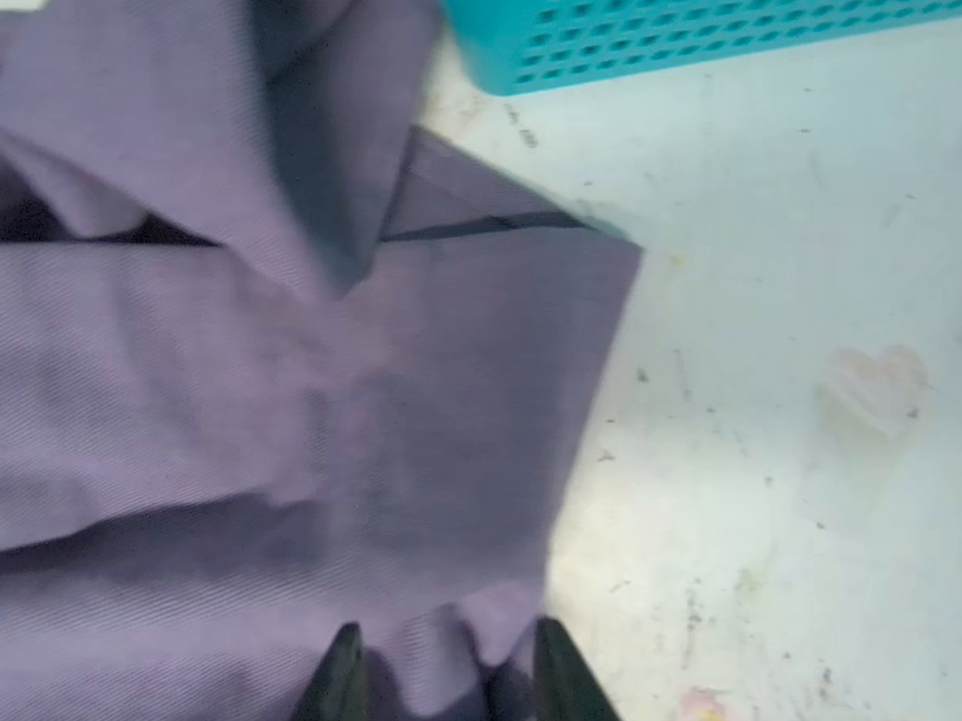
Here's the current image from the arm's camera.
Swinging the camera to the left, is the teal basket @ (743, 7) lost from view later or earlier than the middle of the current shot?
earlier

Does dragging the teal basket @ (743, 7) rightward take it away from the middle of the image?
yes

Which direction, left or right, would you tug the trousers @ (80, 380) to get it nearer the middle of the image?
right

